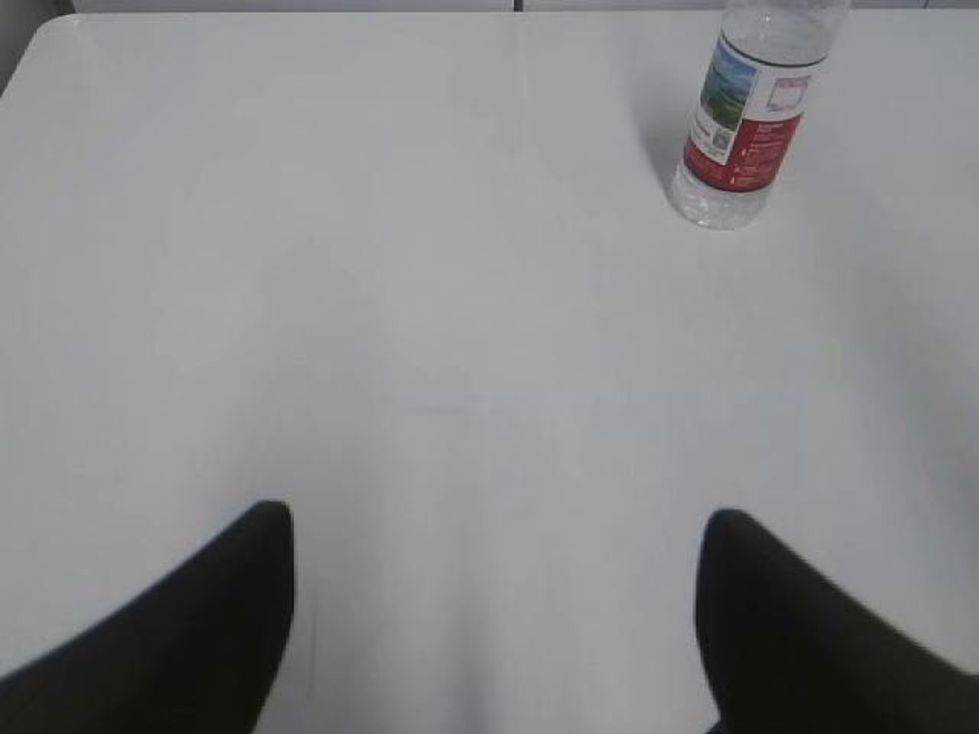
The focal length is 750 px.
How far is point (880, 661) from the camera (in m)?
0.078
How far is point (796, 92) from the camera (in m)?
0.415
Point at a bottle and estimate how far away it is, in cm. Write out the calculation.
Pixel: (773, 45)
Edge pixels: (705, 83), (797, 122)
Size in pixels = sqrt((797 - 705)^2 + (122 - 83)^2) = 100 px
Real size ≈ 5.7 cm
Depth = focal length * real size / size in pixels = 750 * 5.7 / 100 = 42.8 cm
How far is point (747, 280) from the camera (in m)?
0.464
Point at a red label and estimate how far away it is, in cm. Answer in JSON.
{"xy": [759, 146], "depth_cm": 44.0}
